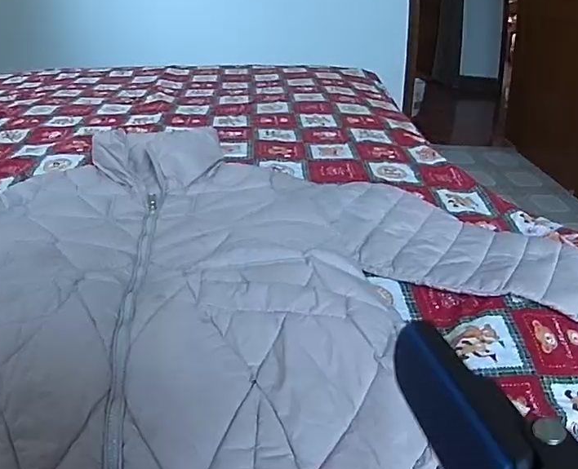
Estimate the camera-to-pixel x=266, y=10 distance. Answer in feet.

7.8 feet

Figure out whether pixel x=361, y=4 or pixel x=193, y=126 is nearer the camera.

pixel x=193, y=126

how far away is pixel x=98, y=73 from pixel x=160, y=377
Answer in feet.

4.8 feet

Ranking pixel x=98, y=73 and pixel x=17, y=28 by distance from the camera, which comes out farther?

pixel x=17, y=28

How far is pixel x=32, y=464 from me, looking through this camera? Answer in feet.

1.0 feet

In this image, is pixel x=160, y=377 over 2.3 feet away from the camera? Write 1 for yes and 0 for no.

0

